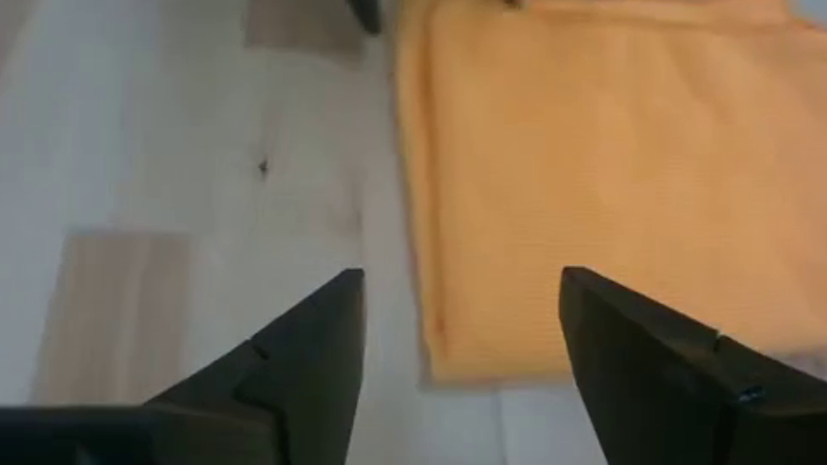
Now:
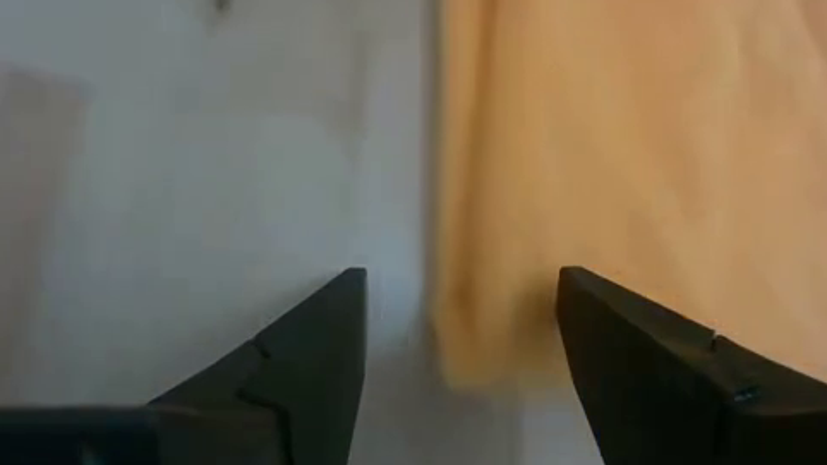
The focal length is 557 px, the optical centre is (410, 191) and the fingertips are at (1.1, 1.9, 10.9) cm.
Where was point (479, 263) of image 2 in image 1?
[448, 293]
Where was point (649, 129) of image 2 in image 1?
[562, 187]
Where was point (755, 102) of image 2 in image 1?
[649, 152]
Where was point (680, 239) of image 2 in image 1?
[600, 262]
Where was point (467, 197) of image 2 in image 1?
[435, 244]
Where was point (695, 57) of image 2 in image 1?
[592, 131]
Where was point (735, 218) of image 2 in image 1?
[643, 238]
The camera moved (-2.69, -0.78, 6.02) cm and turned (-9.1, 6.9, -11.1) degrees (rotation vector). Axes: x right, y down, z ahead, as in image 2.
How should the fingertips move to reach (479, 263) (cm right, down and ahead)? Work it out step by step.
Same point in image 1: (448, 293)
Lens distortion: small
Corrected for the turn = (448, 293) rotated by (9.1, -6.9, 11.1) degrees = (369, 203)
Disparity in x = 369 - 479 = -110 px
Pixels from centre = 369 - 410 = -41 px
Depth = (focal length * move right - pixels from centre * move ahead) / disparity = (557 * (-2.69) - (-41) * 6.02) / (-110) = (-1498.33 - (-246.82)) / (-110) = -1251.51 / (-110) = 11.4 cm
Right of the camera = (x - centre x) * depth / focal length = (479 - 410) * 11.4 / 557 = 1.4 cm
Down from the camera = (y - centre y) * depth / focal length = (263 - 191) * 11.4 / 557 = 1.5 cm
From the fingertips = (right, down, depth) - fingertips = (1.4, 1.5, 11.4) - (1.1, 1.9, 10.9) = (0.3, -0.4, 0.5) cm
Is that point where the fingertips would close? maybe
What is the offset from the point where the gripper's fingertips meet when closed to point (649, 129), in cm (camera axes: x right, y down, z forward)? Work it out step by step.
Same point in image 1: (562, 187)
Lens distortion: small
Corrected for the turn = (562, 187) rotated by (9.1, -6.9, 11.1) degrees = (500, 122)
Disparity in x = 500 - 649 = -149 px
Pixels from centre = 500 - 410 = 90 px
Depth = (focal length * move right - pixels from centre * move ahead) / disparity = (557 * (-2.69) - 90 * 6.02) / (-149) = (-1498.33 - 541.8) / (-149) = -2040.13 / (-149) = 13.7 cm
Right of the camera = (x - centre x) * depth / focal length = (649 - 410) * 13.7 / 557 = 5.9 cm
Down from the camera = (y - centre y) * depth / focal length = (129 - 191) * 13.7 / 557 = -1.5 cm
From the fingertips = (right, down, depth) - fingertips = (5.9, -1.5, 13.7) - (1.1, 1.9, 10.9) = (4.8, -3.4, 2.8) cm
Is that point where the fingertips would close? no
